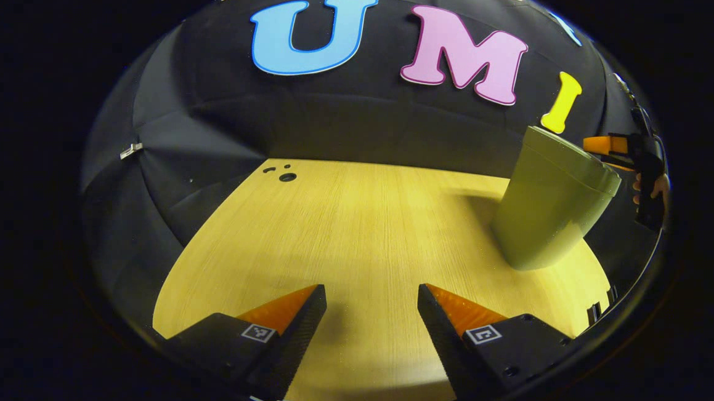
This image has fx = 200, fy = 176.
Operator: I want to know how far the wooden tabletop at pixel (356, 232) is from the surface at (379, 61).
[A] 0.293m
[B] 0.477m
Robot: [B]
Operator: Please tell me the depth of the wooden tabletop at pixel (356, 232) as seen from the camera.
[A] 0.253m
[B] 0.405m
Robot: [B]
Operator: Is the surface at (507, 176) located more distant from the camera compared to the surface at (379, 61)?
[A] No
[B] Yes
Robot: [B]
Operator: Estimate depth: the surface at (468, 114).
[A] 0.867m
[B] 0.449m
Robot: [B]
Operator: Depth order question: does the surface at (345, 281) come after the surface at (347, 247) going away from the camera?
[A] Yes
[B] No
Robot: [B]
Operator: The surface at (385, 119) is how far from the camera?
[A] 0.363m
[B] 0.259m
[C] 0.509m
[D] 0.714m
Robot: [C]
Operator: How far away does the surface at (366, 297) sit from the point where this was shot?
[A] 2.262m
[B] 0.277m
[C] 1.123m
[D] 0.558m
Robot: [B]
